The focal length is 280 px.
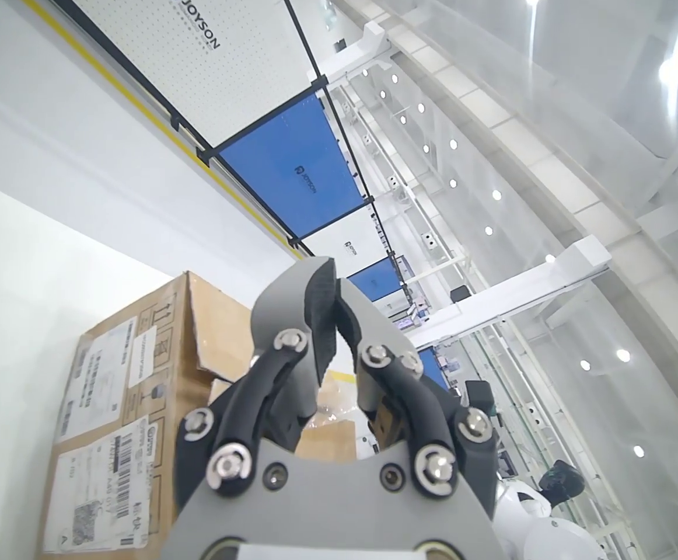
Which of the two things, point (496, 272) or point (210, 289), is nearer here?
point (210, 289)

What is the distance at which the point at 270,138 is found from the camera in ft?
7.564

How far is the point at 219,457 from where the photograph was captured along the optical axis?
2.35 inches

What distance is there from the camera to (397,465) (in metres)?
0.061

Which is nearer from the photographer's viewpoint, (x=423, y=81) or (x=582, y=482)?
(x=582, y=482)

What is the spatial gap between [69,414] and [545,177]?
5.596 metres

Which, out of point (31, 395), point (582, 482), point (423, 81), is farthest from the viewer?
point (423, 81)

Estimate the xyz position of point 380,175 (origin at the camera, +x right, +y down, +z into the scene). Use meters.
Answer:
(1.028, -2.564, 6.841)

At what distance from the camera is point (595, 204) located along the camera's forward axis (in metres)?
4.003

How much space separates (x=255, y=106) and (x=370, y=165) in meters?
5.193

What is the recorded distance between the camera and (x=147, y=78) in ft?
5.529

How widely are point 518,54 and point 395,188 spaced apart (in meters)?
3.398

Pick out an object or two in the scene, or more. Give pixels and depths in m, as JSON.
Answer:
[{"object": "box", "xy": [123, 392], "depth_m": 0.225}]

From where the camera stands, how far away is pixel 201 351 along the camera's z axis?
21.7cm

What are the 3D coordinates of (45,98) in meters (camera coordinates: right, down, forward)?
(-1.243, -0.768, 1.049)

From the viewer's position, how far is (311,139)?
243.7 centimetres

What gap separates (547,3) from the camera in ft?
10.570

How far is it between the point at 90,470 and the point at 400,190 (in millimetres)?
7330
